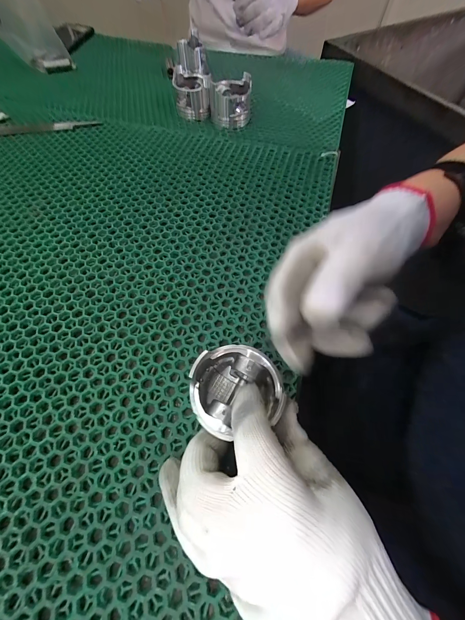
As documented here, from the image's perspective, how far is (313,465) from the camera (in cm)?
15.0

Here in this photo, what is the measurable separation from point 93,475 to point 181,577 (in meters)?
0.089

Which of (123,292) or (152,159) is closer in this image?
(123,292)

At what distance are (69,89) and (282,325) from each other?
60.1 centimetres

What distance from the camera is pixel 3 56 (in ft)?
1.630

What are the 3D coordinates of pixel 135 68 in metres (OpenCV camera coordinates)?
(-0.184, -0.456, 0.468)

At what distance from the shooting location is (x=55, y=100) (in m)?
0.427

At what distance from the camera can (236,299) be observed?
25.3cm

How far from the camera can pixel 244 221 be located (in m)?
0.301

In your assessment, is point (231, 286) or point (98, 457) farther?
point (231, 286)

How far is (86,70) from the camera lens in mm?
482

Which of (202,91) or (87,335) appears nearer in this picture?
(87,335)

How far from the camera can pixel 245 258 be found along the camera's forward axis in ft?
0.907

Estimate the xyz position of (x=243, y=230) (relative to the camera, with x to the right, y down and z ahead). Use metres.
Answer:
(0.013, -0.095, 0.297)

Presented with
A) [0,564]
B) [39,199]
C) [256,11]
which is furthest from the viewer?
[256,11]

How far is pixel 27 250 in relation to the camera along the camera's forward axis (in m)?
0.278

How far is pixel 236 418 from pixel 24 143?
19.23 inches

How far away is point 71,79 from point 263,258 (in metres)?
0.541

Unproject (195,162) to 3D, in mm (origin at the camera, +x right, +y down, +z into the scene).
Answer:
(-53, -208, 349)

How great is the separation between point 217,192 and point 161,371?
9.30 inches

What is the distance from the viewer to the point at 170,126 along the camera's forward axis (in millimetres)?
395

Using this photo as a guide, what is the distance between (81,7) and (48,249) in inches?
32.61

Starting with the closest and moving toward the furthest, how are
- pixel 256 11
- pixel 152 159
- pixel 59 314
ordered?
1. pixel 59 314
2. pixel 152 159
3. pixel 256 11
